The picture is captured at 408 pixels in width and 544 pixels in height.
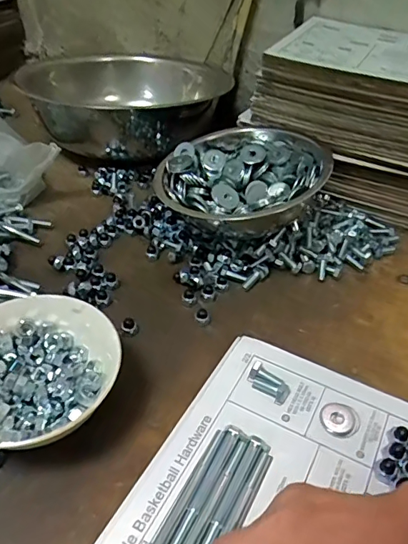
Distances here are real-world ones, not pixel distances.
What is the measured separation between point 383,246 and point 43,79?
60.4cm

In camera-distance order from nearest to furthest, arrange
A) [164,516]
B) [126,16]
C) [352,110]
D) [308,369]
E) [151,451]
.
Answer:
[164,516] < [151,451] < [308,369] < [352,110] < [126,16]

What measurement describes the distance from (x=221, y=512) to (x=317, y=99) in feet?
1.64

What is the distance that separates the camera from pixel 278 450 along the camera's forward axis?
1.243 ft

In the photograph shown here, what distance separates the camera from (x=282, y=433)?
0.39 m

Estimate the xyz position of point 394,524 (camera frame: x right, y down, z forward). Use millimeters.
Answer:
(105, 139, 251)

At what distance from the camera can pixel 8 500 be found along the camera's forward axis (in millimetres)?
359

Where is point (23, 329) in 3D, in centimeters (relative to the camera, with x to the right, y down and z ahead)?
(-16.4, 5.3, 42.7)

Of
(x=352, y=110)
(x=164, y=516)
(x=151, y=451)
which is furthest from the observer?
(x=352, y=110)

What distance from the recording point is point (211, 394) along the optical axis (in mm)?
422

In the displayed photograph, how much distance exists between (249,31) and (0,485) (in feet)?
2.52

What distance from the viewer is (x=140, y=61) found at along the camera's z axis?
0.84m

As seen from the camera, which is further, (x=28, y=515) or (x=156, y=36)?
(x=156, y=36)

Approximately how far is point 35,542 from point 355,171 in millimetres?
554

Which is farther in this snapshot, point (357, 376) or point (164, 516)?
point (357, 376)

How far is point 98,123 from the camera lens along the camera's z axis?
0.71 metres

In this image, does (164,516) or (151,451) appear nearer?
(164,516)

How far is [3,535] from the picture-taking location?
34.0 centimetres

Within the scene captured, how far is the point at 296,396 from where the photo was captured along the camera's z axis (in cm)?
41.5

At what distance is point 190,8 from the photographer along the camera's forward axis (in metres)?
0.83

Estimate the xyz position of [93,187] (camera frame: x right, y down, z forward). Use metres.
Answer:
(-0.163, -0.125, 0.700)

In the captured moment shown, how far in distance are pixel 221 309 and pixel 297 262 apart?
0.12 metres

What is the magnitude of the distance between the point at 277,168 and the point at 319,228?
0.307 ft
